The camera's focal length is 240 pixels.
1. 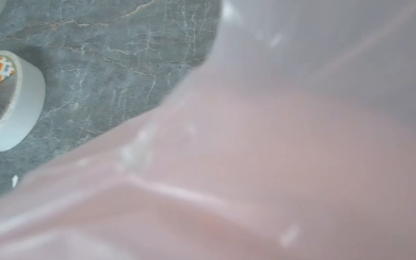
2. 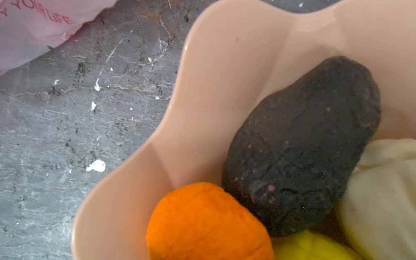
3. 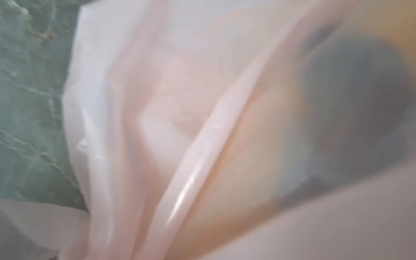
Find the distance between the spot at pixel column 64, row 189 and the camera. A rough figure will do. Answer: Around 12cm.
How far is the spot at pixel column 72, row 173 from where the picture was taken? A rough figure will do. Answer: Around 12cm.
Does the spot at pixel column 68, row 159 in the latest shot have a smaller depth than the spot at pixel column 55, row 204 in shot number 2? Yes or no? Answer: Yes.
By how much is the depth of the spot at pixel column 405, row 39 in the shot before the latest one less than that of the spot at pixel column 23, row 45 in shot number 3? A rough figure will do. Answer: 2cm.
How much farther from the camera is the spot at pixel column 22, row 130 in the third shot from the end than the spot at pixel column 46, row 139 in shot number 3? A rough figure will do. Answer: 11cm.
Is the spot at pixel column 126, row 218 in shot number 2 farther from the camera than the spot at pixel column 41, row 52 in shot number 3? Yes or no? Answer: No.
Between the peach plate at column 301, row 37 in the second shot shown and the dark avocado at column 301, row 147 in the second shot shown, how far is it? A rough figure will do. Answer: Around 5cm.
